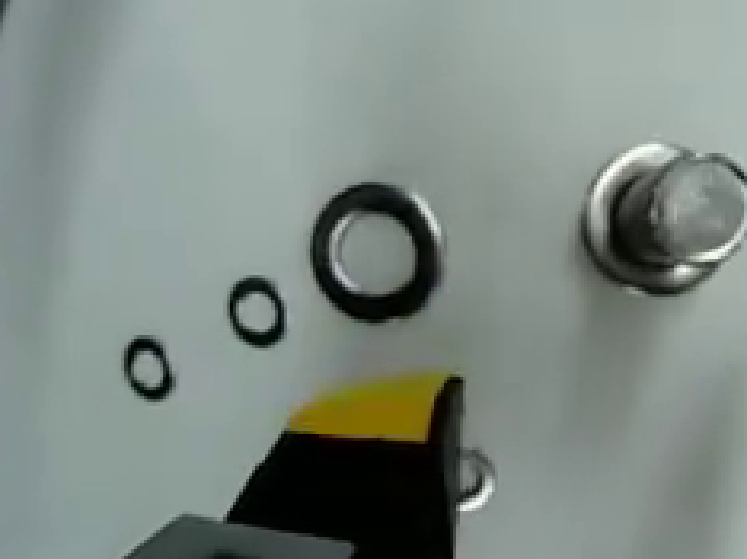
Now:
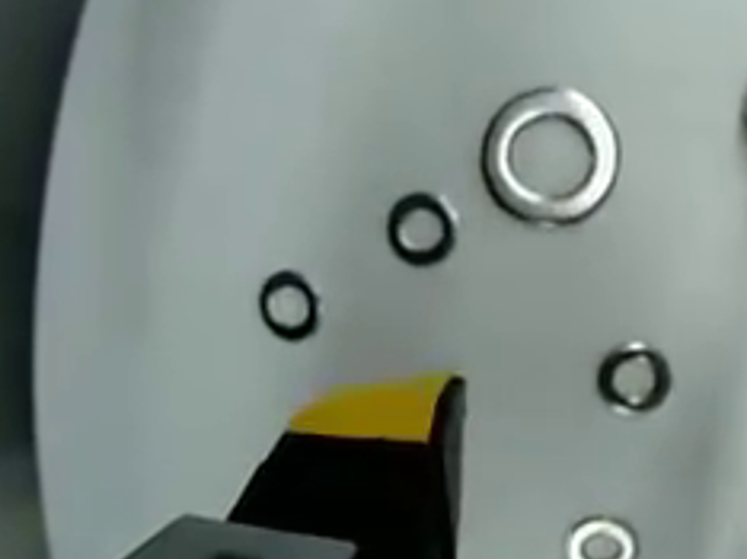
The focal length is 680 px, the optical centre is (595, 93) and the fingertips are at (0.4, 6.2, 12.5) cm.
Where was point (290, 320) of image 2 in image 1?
[149, 381]
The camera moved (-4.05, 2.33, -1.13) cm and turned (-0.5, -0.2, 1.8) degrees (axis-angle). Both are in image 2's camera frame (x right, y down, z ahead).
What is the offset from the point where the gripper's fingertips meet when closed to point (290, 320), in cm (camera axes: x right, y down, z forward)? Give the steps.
Match in image 1: (149, 381)
Lens distortion: too large to triangulate
Depth by eye ≈ 16.3 cm
Right of the camera ≈ -8.2 cm
Down from the camera ≈ 6.1 cm
Offset = (right, down, depth) - fingertips = (-8.2, 6.1, 16.3) - (0.4, 6.2, 12.5) = (-8.6, -0.1, 3.8) cm
If I closed now, would that point be between the fingertips? no
